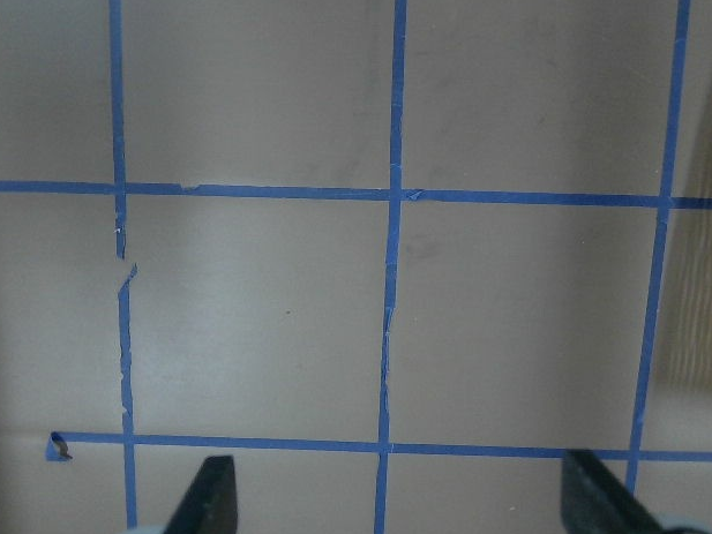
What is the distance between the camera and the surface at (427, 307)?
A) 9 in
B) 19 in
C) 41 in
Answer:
B) 19 in
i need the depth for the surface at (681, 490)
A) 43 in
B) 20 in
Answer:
B) 20 in
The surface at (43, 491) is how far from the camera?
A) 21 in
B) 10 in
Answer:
A) 21 in
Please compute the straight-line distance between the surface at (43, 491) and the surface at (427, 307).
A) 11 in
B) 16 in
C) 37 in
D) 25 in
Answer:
B) 16 in
